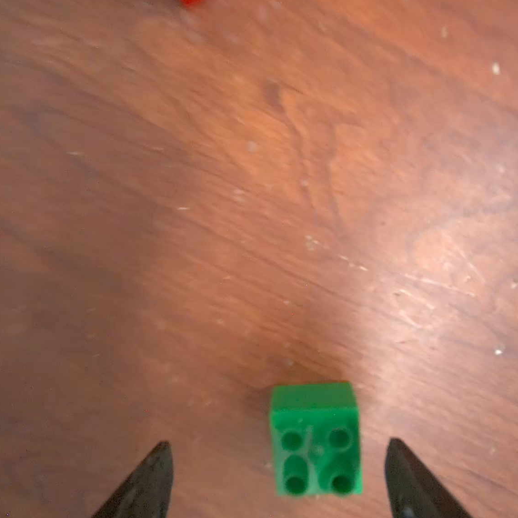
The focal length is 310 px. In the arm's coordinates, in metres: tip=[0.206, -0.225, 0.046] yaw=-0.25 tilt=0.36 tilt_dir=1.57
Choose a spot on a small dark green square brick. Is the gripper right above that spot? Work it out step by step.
Small dark green square brick: pixel (316, 441)
Going straight down, the gripper lands at: (285, 424)
Error right in the picture ~ 0.011 m
Error up in the picture ~ -0.004 m
Picture right, in the arm's axes = (cos(yaw), sin(yaw)) = (cos(-0.25), sin(-0.25)) = (0.969, -0.247)
Picture up, in the arm's axes = (-sin(yaw), cos(yaw)) = (0.247, 0.969)
Move = error right * picture right + error up * picture up = 0.011 * (0.969, -0.247) + (-0.004) * (0.247, 0.969) = (0.010, -0.007) m
Target = tip + move = (0.206, -0.225) + (0.010, -0.007) = (0.216, -0.232) m
Length of the move = sqrt(0.010**2 + (-0.007)**2) = 0.012 m
Lined up (within 0.02 m)? 0.012 < 0.02, so yes
